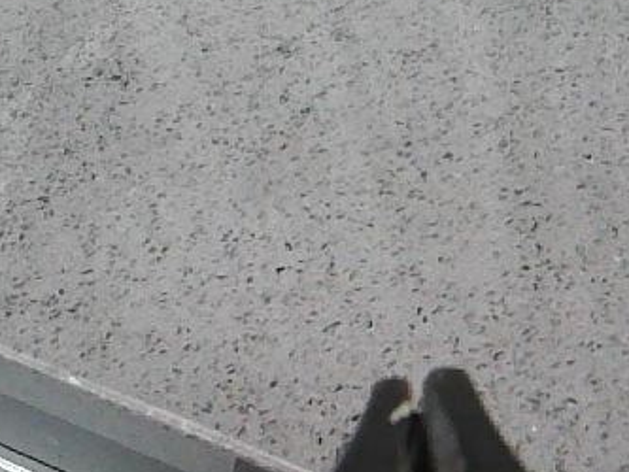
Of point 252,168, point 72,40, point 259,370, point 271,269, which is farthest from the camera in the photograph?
point 72,40

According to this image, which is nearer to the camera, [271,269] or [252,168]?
[271,269]

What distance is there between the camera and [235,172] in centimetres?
32.0

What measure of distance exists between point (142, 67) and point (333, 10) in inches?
3.01

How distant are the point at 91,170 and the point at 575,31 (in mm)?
179

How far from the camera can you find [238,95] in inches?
13.51

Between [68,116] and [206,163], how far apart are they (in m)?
0.064

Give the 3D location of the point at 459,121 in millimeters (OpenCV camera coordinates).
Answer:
(49, -39, 312)

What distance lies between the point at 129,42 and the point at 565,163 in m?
0.182

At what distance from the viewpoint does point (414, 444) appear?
0.311ft

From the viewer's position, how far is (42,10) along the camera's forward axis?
15.77 inches

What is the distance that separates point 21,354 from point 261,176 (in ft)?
0.298

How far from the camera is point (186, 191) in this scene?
31.9 centimetres

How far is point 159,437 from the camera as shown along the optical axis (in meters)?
0.280

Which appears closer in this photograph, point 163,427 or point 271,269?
point 163,427

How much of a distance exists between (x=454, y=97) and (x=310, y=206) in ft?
0.214

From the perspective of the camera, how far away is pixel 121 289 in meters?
0.299

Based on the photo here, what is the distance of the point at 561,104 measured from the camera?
30.7cm

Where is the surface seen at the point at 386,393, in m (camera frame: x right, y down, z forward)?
(0.008, 0.018, 0.108)

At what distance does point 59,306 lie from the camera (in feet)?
0.984

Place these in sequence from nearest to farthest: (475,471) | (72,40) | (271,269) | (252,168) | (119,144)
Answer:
(475,471) → (271,269) → (252,168) → (119,144) → (72,40)

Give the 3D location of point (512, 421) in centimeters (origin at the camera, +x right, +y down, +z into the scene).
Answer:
(5.2, 4.9, 24.3)

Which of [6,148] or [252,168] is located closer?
[252,168]
